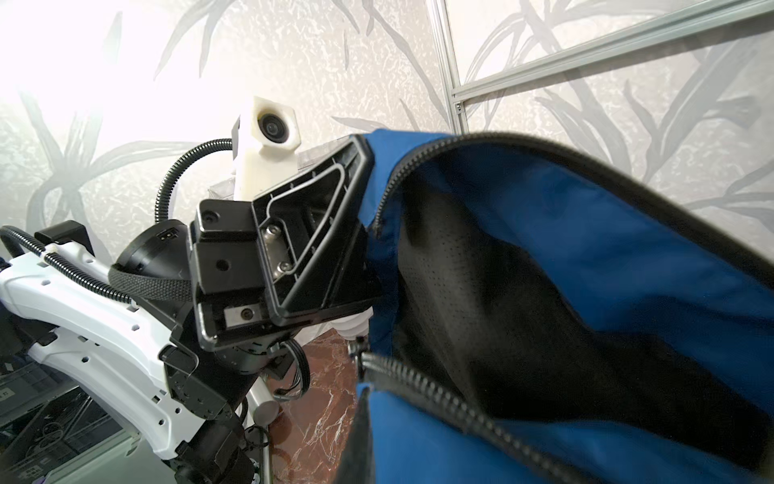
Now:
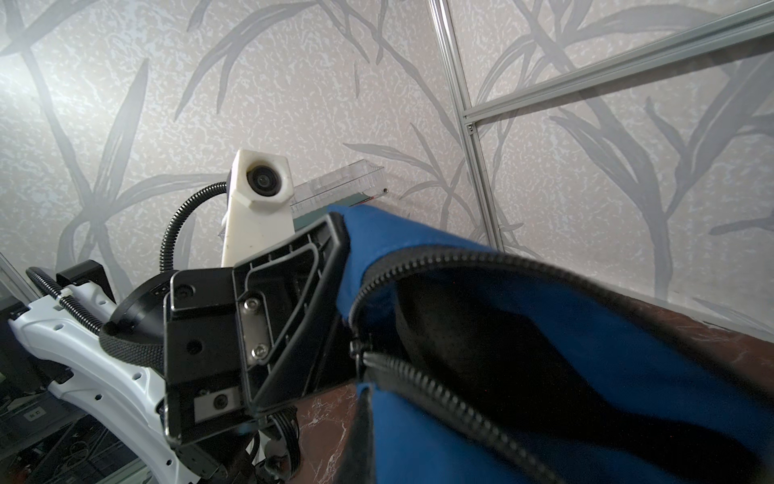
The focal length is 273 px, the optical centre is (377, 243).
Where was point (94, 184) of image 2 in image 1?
[64, 147]
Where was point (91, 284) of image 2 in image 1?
[74, 244]
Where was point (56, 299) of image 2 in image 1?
[40, 256]
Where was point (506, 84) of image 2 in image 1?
[495, 63]
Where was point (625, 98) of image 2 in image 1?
[606, 80]
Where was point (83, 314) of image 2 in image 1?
[72, 270]
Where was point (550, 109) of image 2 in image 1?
[536, 90]
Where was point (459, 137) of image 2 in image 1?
[447, 116]
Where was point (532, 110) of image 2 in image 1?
[519, 90]
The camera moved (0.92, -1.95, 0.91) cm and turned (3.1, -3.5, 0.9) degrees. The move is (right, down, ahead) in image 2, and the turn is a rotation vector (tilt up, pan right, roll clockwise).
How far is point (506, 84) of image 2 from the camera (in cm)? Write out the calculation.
In image 1: (495, 63)
Lens distortion: small, but non-square pixels can throw off triangulation
Depth ≈ 60.4 cm
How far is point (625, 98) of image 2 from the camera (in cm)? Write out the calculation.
In image 1: (606, 80)
Lens distortion: small, but non-square pixels can throw off triangulation
Depth ≈ 43.4 cm
